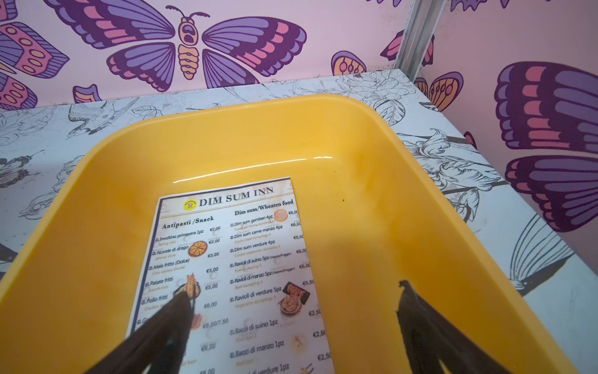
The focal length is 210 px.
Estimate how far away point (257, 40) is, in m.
0.362
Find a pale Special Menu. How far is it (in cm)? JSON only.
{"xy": [227, 252], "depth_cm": 18.6}
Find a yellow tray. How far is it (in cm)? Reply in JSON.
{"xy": [385, 231], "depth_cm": 18.3}
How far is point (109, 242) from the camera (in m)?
0.169
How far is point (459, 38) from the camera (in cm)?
31.1
